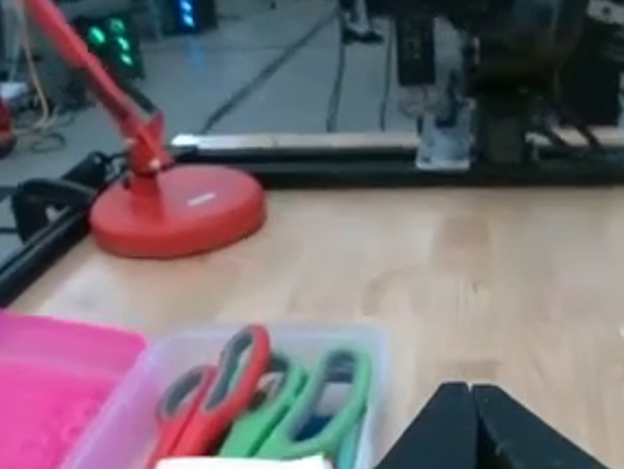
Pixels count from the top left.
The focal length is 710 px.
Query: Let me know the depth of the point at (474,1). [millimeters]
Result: About 468 millimeters.
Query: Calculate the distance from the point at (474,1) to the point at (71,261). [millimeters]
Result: Close to 371 millimeters.
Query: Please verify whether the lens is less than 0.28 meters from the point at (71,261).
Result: No
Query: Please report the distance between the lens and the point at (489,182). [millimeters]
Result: That's 656 millimeters.
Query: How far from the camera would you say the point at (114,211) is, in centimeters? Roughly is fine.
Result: 62 centimeters from the camera.
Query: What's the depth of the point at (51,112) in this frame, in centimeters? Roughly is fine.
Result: 448 centimeters, roughly.
